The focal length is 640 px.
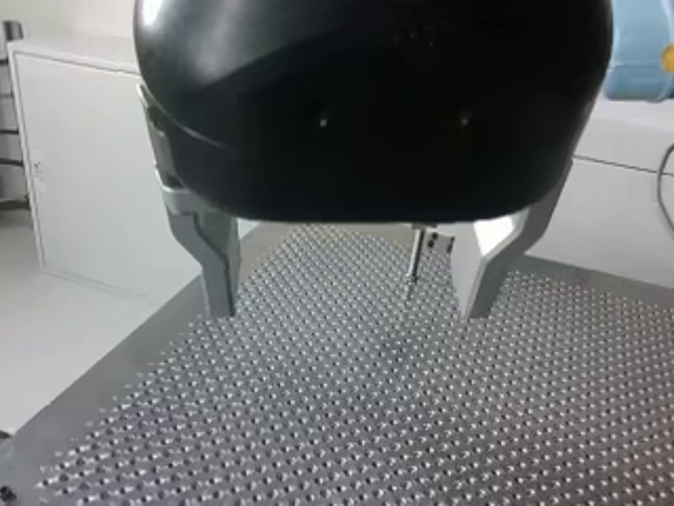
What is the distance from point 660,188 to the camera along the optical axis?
1.30 meters

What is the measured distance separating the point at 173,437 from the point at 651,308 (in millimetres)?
648

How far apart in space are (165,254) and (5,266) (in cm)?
61.1

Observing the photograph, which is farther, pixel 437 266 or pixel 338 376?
pixel 437 266

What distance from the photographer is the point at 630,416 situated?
2.203 feet

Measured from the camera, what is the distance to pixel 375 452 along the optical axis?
0.58 metres

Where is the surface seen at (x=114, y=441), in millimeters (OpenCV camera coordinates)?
(-196, 167, 552)

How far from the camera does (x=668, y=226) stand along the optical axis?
1.32 m

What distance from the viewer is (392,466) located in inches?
22.42

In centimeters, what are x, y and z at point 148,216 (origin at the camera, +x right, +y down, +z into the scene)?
(-53.8, -10.6, 180.6)

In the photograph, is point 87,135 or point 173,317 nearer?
point 173,317

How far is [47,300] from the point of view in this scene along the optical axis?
1908 mm

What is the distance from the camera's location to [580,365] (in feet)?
2.43

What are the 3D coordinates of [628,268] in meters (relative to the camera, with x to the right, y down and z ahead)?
(0.609, 0.034, 1.380)

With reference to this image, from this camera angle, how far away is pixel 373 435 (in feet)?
1.97

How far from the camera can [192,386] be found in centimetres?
62.9

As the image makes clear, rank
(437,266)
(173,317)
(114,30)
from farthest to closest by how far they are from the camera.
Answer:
(114,30) → (437,266) → (173,317)

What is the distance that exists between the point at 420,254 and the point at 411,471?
1.164 ft

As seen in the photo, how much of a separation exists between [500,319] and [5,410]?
4.113ft

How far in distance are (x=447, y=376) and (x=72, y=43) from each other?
1551 millimetres

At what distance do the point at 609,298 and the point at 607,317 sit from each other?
0.06 m

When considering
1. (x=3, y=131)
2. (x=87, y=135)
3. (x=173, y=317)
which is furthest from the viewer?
(x=3, y=131)

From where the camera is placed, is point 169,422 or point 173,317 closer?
point 169,422
